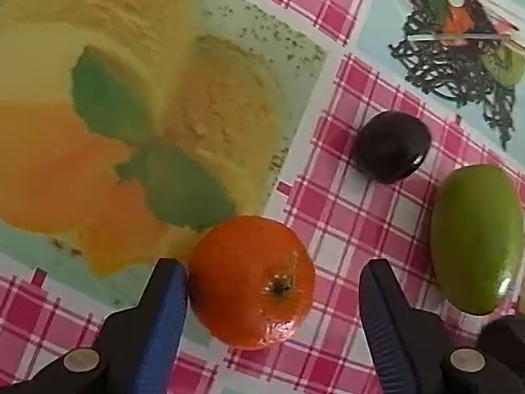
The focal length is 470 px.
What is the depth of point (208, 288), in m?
0.112
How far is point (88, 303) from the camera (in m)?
0.125
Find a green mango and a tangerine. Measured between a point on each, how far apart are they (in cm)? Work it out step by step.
Green mango: at (479, 214), depth ~ 15.0 cm
Tangerine: at (252, 273), depth ~ 11.1 cm
Gap across the image ~ 7.6 cm
Depth gap = 15.0 - 11.1 = 3.9 cm
Straight-line distance = sqrt(gap across the image**2 + depth gap**2) = sqrt(7.6**2 + 3.9**2) = 8.5 cm
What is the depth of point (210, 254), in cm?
11.5
